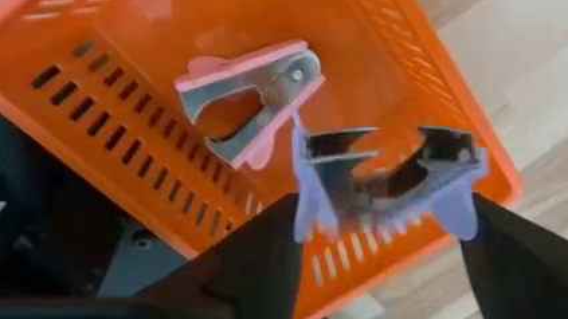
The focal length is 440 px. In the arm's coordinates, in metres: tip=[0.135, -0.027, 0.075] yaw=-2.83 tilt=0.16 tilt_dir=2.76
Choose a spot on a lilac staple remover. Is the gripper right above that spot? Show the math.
Lilac staple remover: pixel (383, 180)
Going straight down, the gripper lands at: (342, 87)
Gap right in the image ≈ -0.004 m
Gap up in the image ≈ 0.017 m, after correcting for the viewing angle (in raw pixels, the point is below the landing spot)
Image right, in the arm's axes = (cos(yaw), sin(yaw)) = (cos(-2.83), sin(-2.83)) = (-0.952, -0.307)
Image up, in the arm's axes = (-sin(yaw), cos(yaw)) = (0.307, -0.952)
Move = gap right × image right + gap up × image up = -0.004 × (-0.952, -0.307) + 0.017 × (0.307, -0.952) = (0.009, -0.015) m
Goal = tip + move = (0.135, -0.027) + (0.009, -0.015) = (0.144, -0.042) m
Distance to move = √(0.009² + (-0.015)²) = 0.017 m
Lined up (within 0.02 m)? 0.017 < 0.02, so yes
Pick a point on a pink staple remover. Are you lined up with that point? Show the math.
Pink staple remover: pixel (250, 97)
Going straight down, the gripper lands at: (342, 87)
Gap right in the image ≈ -0.039 m
Gap up in the image ≈ 0.000 m
Image right, in the arm's axes = (cos(yaw), sin(yaw)) = (cos(-2.83), sin(-2.83)) = (-0.952, -0.307)
Image up, in the arm's axes = (-sin(yaw), cos(yaw)) = (0.307, -0.952)
Move = gap right × image right + gap up × image up = -0.039 × (-0.952, -0.307) + 0.000 × (0.307, -0.952) = (0.037, 0.012) m
Goal = tip + move = (0.135, -0.027) + (0.037, 0.012) = (0.172, -0.015) m
Distance to move = √(0.037² + 0.012²) = 0.039 m
Lined up (within 0.02 m)? 0.039 ≥ 0.02, so no
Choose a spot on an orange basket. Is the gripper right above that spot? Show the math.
Orange basket: pixel (75, 39)
Going straight down, the gripper lands at: (342, 87)
Gap right in the image ≈ -0.096 m
Gap up in the image ≈ 0.030 m
Image right, in the arm's axes = (cos(yaw), sin(yaw)) = (cos(-2.83), sin(-2.83)) = (-0.952, -0.307)
Image up, in the arm's axes = (-sin(yaw), cos(yaw)) = (0.307, -0.952)
Move = gap right × image right + gap up × image up = -0.096 × (-0.952, -0.307) + 0.030 × (0.307, -0.952) = (0.101, 0.001) m
Goal = tip + move = (0.135, -0.027) + (0.101, 0.001) = (0.236, -0.026) m
Distance to move = √(0.101² + 0.001²) = 0.101 m
Lined up (within 0.02 m)? 0.101 ≥ 0.02, so no
